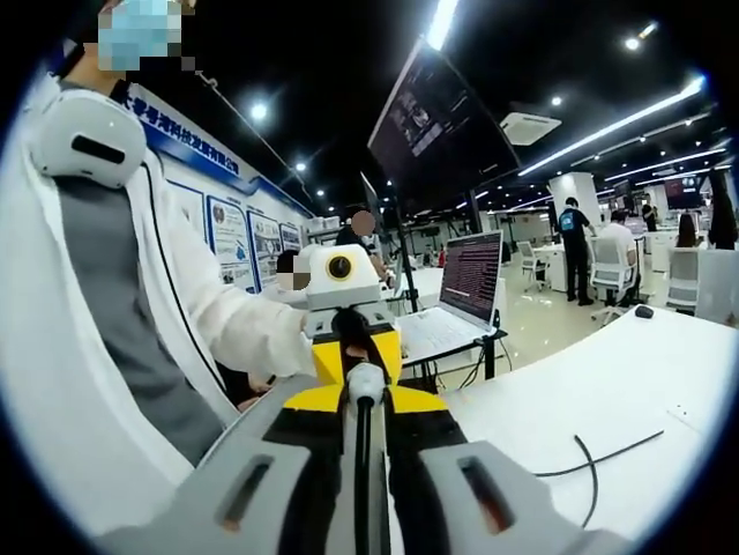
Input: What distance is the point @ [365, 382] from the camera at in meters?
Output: That's 0.12 m.
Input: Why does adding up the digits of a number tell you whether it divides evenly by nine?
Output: Because every power of ten leaves a remainder of one when divided by nine, a number and the sum of its digits always leave the same remainder.
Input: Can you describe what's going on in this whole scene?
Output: This is a fisheye view of a bright, open-plan workspace with a black ceiling, white desks and office chairs. A person in a white jacket and a face mask stands close by on the left, next to a yellow, grey and black gripper device. Other people are sitting or standing further back, and there are posters along the left wall.
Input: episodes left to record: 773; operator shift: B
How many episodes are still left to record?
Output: There are 773 episodes left to record.
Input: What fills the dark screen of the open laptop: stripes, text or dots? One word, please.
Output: Text
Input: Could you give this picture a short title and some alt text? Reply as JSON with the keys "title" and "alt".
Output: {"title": "A Busy Tech Workspace", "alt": "Fisheye view of an office with a gripper device in front, a person in a white jacket on the left, a laptop, and people at desks in the background."}
